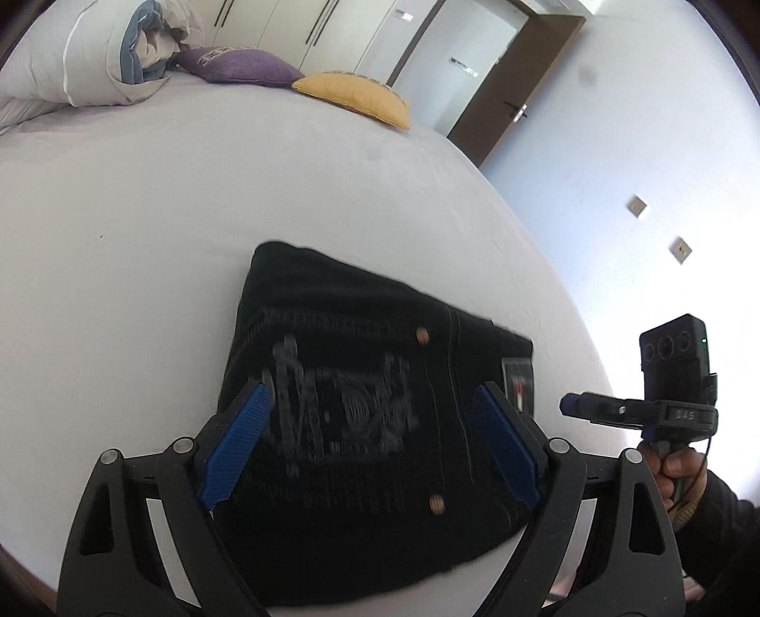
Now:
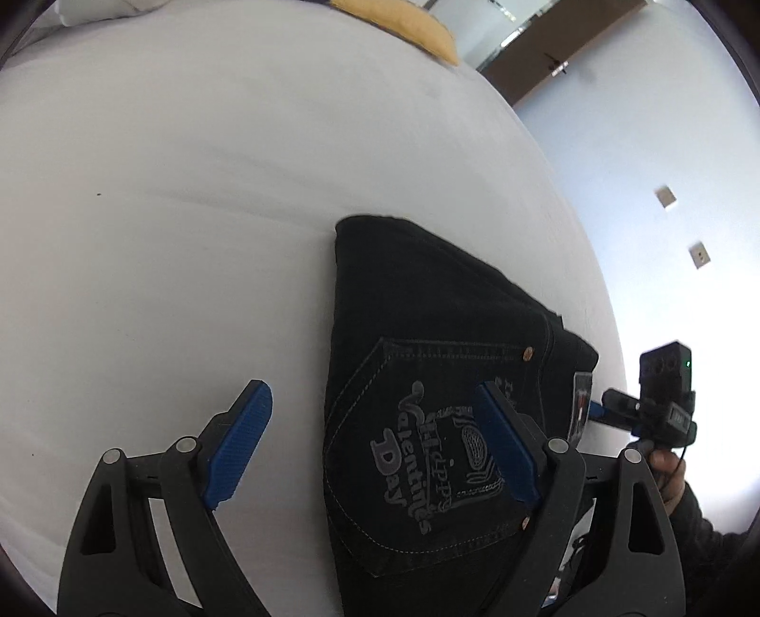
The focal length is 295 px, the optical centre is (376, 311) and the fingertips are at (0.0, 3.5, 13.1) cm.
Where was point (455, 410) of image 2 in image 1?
[336, 372]
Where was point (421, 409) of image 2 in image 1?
[302, 367]
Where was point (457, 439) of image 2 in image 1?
[337, 399]
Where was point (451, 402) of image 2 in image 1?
[331, 364]
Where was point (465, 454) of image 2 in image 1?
[344, 415]
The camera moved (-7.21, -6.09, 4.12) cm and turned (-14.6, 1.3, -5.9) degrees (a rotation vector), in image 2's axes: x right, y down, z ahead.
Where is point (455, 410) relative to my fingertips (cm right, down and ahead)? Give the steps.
Match in image 1: (336, 372)
Lens distortion: small
Corrected for the turn = (336, 372) rotated by (14.6, -1.3, 5.9) degrees = (328, 291)
Shift in x = 328 − 455 = -127 px
Pixels from centre = 328 − 376 = -48 px
Depth = (focal length × move right − pixels from centre × move ahead) ÷ shift = (295 × (-7.21) − (-48) × 4.12) ÷ (-127) = (-2126.95 − (-197.76)) ÷ (-127) = -1929.19 ÷ (-127) = 15.2 cm
Right of the camera ≈ 4.4 cm
Down from the camera ≈ 5.5 cm
From the fingertips = (right, down, depth) − fingertips = (4.4, 5.5, 15.2) − (0.0, 3.5, 13.1) = (4.4, 2.0, 2.1) cm
Is that point where the fingertips would close? no
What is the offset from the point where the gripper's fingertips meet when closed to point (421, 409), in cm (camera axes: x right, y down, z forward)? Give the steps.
Match in image 1: (302, 367)
Lens distortion: small
Corrected for the turn = (302, 367) rotated by (14.6, -1.3, 5.9) degrees = (294, 283)
Shift in x = 294 − 421 = -127 px
Pixels from centre = 294 − 376 = -82 px
Depth = (focal length × move right − pixels from centre × move ahead) ÷ shift = (295 × (-7.21) − (-82) × 4.12) ÷ (-127) = (-2126.95 − (-337.84)) ÷ (-127) = -1789.11 ÷ (-127) = 14.1 cm
Right of the camera ≈ 2.3 cm
Down from the camera ≈ 5.0 cm
From the fingertips = (right, down, depth) − fingertips = (2.3, 5.0, 14.1) − (0.0, 3.5, 13.1) = (2.3, 1.5, 1.0) cm
Is that point where the fingertips would close? maybe
